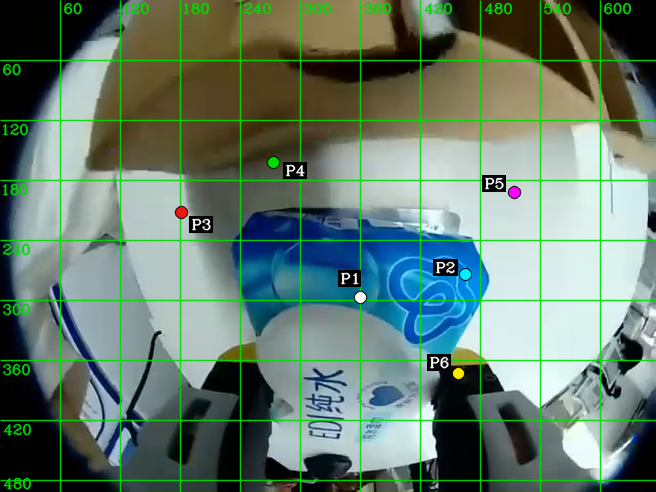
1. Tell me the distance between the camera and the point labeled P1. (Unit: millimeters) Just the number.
62
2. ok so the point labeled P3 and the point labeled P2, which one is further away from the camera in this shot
point labeled P3
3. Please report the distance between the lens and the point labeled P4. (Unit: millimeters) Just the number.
110
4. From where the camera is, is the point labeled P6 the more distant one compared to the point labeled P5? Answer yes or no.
no
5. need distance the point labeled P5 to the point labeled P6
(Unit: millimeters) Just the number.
128
